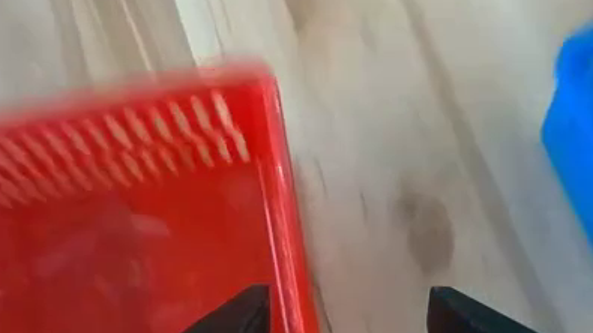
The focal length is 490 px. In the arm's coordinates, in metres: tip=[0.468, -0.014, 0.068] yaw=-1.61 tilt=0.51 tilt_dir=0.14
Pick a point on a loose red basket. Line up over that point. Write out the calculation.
Loose red basket: pixel (57, 267)
Where the gripper would land: (362, 306)
Offset right in the picture ~ -0.127 m
Offset up in the picture ~ 0.016 m
Picture right, in the arm's axes = (cos(yaw), sin(yaw)) = (cos(-1.61), sin(-1.61)) = (-0.039, -0.999)
Picture up, in the arm's axes = (-sin(yaw), cos(yaw)) = (0.999, -0.039)
Move = offset right * picture right + offset up * picture up = -0.127 * (-0.039, -0.999) + 0.016 * (0.999, -0.039) = (0.021, 0.126) m
New position = tip + move = (0.468, -0.014) + (0.021, 0.126) = (0.489, 0.112) m
Distance to move = sqrt(0.021**2 + 0.126**2) = 0.128 m
Lined up before moving (within 0.02 m)? 0.128 >= 0.02, so no
